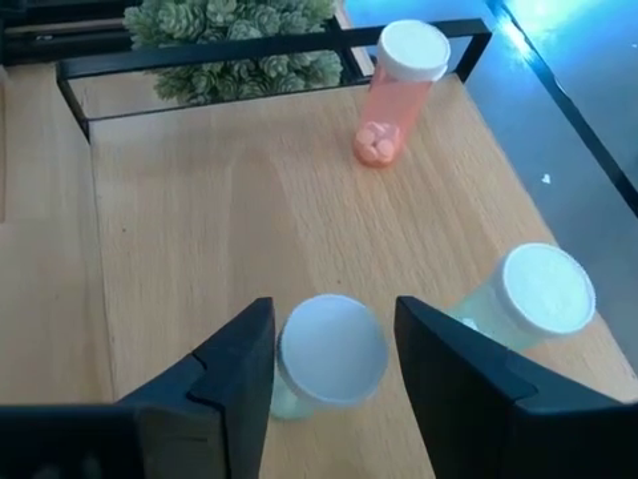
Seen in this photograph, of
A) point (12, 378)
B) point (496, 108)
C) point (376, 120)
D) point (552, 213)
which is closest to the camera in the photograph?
point (376, 120)

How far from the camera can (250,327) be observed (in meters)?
0.09

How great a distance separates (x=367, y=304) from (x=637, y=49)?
8.182 feet

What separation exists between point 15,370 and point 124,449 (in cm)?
31.0

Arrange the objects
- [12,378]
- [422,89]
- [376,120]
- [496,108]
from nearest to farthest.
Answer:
[422,89] → [376,120] → [12,378] → [496,108]

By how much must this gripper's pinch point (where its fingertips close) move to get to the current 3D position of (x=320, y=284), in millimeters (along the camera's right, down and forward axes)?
(-5, -1, 66)

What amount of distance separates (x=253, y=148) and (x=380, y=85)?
6.5 centimetres

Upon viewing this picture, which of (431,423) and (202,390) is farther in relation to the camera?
(431,423)

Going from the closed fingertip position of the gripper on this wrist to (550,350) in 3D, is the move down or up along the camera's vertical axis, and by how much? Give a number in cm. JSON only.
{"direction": "down", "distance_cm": 2.6}

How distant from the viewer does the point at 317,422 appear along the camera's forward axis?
152mm

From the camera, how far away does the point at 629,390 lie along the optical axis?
0.17 meters

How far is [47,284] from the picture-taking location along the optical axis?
0.30 m

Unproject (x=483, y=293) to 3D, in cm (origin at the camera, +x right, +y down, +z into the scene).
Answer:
(5.0, 1.6, 13.3)

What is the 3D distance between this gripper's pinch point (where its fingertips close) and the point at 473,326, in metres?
0.06

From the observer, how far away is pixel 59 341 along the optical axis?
0.939ft

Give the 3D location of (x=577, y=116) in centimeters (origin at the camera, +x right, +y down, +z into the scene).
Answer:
(103.3, -49.3, 175.8)

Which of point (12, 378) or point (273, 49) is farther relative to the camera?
point (12, 378)

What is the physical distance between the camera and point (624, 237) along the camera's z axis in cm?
150.6

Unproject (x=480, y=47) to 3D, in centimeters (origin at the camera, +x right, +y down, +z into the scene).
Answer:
(8.2, -9.8, 22.2)

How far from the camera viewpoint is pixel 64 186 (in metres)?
0.34

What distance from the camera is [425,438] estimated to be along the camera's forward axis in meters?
0.09

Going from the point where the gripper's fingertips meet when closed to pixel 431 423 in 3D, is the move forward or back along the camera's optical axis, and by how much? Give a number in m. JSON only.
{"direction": "back", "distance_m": 0.023}

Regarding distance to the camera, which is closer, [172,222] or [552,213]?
[172,222]

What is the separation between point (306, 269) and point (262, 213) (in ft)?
0.10

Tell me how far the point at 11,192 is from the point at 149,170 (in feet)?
0.73

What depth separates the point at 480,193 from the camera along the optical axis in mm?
208

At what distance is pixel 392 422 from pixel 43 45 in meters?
0.44
